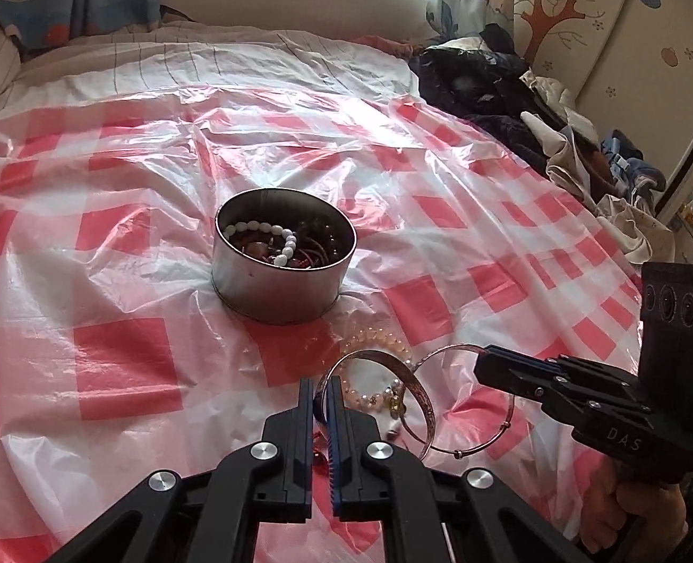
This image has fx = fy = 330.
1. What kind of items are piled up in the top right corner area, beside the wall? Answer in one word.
Clothes
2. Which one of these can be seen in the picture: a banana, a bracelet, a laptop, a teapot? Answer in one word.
Bracelet
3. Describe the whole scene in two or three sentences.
A round metal tin holding beaded jewellery stands on a red-and-white checked plastic sheet spread over what looks like a bed. In front of it, black gripper jaws are at a wide bangle, with a beaded bracelet and a thin bangle close by, and a hand holds a second black gripper at the right. A heap of clothes lies in the background near a wall decorated with a tree design.
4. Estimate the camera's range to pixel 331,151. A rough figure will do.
~378 mm
